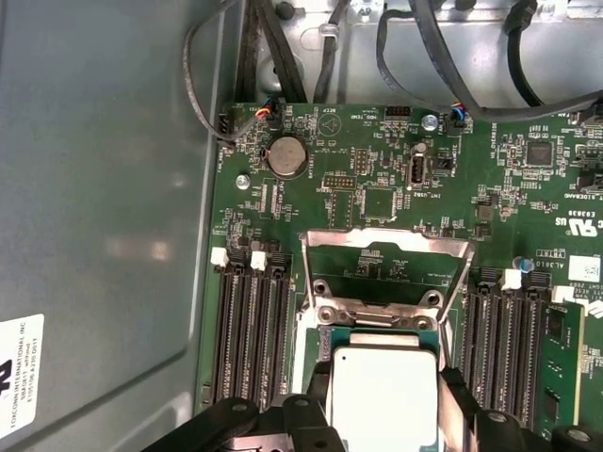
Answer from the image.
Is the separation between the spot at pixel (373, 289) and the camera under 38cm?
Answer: yes
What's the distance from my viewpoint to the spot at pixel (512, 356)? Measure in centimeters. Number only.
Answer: 16.9
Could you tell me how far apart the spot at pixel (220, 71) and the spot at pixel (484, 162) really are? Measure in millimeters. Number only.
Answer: 144
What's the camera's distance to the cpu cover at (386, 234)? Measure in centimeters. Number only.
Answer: 18.1
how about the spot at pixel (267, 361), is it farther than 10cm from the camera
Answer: yes
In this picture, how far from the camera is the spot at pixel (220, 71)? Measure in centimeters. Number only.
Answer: 19.9
